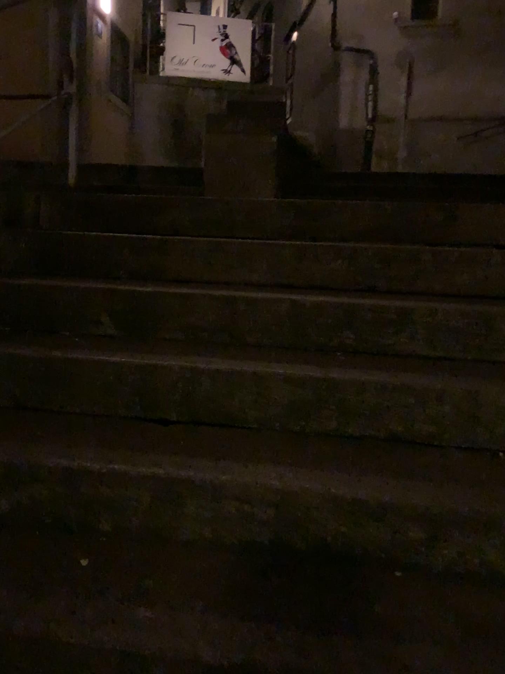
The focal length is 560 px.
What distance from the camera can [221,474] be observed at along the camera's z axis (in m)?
1.22

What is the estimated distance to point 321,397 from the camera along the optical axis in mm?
1469

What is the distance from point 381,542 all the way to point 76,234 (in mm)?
1750

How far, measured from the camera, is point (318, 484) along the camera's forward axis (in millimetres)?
1207

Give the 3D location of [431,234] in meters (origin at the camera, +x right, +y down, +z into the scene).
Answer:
(0.70, -0.37, 2.17)

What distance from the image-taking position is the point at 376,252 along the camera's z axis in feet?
6.84

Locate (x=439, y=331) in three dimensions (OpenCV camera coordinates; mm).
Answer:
(573, 7, 1705)

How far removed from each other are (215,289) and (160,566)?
3.28 feet

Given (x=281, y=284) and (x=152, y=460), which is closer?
(x=152, y=460)

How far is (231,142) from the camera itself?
3811 mm

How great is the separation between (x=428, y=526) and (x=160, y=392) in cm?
76

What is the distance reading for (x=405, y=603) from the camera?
1066 millimetres

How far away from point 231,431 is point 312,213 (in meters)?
1.20

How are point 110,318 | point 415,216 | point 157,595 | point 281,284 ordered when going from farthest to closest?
point 415,216 > point 281,284 > point 110,318 > point 157,595

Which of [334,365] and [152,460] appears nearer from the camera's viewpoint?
[152,460]

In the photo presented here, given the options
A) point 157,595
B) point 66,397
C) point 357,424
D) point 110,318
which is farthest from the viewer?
point 110,318

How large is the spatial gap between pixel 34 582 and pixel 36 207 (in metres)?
1.87

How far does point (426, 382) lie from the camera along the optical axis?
1465mm

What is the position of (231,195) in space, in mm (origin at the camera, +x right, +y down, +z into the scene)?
(-137, -922, 3826)

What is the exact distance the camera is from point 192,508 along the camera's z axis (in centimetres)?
122

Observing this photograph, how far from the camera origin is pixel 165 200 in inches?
99.9

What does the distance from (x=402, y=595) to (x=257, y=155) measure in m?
3.22

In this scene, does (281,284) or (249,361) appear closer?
(249,361)
